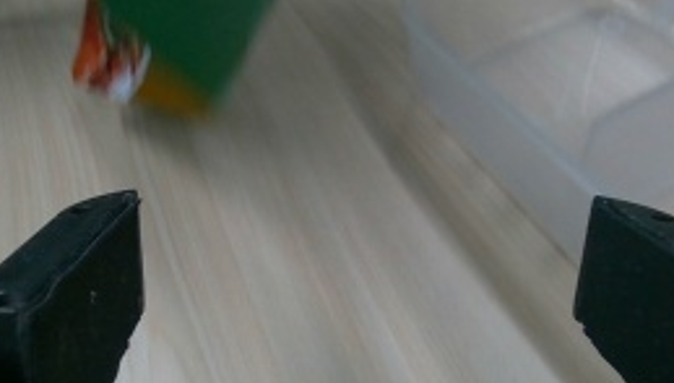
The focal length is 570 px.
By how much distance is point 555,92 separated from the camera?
0.859ft

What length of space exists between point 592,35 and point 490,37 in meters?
0.052

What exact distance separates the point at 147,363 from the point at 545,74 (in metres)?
0.214

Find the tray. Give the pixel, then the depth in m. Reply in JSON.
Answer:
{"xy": [586, 89], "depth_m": 0.260}

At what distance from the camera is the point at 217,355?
19.8cm

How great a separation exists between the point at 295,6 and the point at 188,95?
0.099m

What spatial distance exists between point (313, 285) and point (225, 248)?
0.041 m

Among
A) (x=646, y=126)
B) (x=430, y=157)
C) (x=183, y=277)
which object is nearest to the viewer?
(x=646, y=126)

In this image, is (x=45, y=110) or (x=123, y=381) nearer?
(x=123, y=381)

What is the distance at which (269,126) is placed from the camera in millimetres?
267

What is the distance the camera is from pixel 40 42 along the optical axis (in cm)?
33.1

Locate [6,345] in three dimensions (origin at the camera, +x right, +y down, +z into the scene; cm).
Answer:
(-3.7, 1.7, 6.0)

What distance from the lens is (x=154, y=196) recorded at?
24.6 cm

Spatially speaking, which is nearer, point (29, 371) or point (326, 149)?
point (29, 371)

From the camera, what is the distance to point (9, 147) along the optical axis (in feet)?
0.902

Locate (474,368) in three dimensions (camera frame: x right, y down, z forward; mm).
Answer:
(44, 58, 188)

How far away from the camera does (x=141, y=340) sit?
203 mm

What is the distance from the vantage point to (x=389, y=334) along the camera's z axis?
0.647 ft
